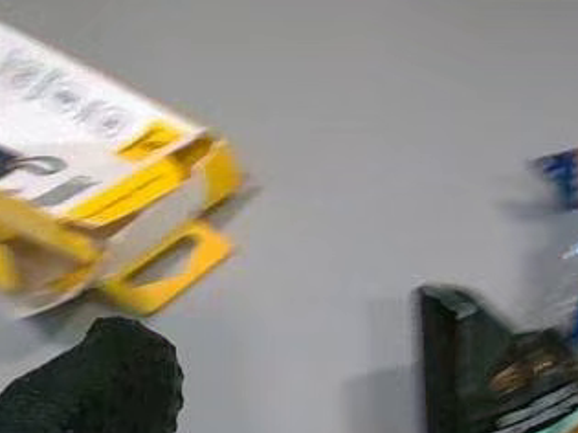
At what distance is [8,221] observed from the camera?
21.4 cm

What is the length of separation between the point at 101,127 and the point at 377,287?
4.83 inches

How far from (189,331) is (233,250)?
1.72 inches

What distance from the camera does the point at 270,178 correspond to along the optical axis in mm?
302

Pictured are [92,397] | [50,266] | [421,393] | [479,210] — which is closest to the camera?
[92,397]

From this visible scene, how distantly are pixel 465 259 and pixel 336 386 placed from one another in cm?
7.6

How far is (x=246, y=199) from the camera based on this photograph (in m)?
0.290

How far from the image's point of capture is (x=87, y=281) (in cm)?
22.5

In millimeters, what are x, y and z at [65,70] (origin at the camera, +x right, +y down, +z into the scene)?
(-88, -57, 311)

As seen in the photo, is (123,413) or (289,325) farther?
(289,325)

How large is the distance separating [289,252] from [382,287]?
0.123 feet

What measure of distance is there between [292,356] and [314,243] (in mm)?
59

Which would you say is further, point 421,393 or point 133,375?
point 421,393

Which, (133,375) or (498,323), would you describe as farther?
(498,323)

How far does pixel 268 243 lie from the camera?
0.864ft

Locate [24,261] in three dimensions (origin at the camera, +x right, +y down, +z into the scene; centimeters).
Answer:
(-7.4, 1.3, 21.6)

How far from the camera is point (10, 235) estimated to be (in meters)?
0.213

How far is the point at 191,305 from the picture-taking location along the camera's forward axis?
236 mm

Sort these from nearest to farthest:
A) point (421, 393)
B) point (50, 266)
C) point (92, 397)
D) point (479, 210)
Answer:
point (92, 397) → point (421, 393) → point (50, 266) → point (479, 210)

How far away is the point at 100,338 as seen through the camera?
0.091 m

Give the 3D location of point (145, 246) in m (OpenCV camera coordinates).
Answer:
(-0.046, 0.010, 0.246)

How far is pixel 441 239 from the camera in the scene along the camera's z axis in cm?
26.1

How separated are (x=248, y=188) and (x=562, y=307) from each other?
14.0 centimetres
